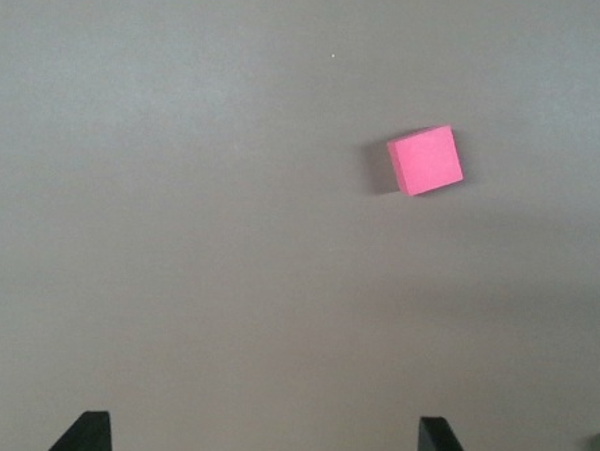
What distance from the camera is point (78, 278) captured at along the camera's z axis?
64.5 cm

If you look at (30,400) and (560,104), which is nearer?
(560,104)

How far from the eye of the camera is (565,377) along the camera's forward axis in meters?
0.642

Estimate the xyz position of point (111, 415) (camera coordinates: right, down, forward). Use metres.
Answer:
(-0.249, 0.249, 0.674)

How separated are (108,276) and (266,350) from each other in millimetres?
216

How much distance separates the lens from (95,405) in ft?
2.207

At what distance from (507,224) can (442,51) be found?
0.693 ft

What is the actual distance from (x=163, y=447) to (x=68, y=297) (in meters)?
0.234

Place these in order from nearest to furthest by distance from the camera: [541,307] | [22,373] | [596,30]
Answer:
[596,30] → [541,307] → [22,373]

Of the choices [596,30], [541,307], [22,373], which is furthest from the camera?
[22,373]

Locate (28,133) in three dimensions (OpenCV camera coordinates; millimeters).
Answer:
(-321, -109, 618)

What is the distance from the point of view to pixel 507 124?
1.955ft

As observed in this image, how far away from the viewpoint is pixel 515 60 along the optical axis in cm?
58.4

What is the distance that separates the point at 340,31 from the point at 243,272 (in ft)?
0.977

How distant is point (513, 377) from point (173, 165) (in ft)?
1.611

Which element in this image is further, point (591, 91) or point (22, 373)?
point (22, 373)

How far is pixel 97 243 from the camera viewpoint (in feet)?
2.090

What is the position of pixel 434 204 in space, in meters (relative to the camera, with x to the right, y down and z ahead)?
(0.157, -0.024, 0.614)

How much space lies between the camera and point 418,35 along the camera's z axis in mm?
584

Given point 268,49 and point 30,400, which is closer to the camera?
point 268,49

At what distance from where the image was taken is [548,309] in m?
0.629

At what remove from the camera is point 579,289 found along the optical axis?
623 millimetres

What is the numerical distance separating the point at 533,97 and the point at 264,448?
54.0 cm
